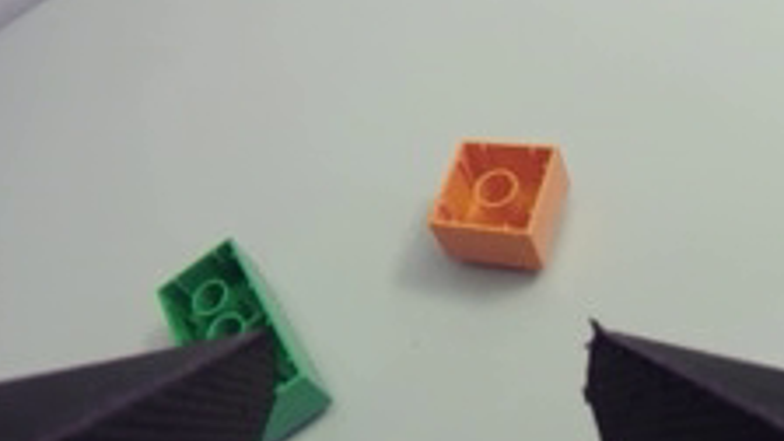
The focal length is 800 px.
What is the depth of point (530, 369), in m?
0.212
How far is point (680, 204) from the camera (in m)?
0.229
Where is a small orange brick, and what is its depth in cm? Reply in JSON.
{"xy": [498, 204], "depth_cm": 22.6}
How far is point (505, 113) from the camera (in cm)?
27.8
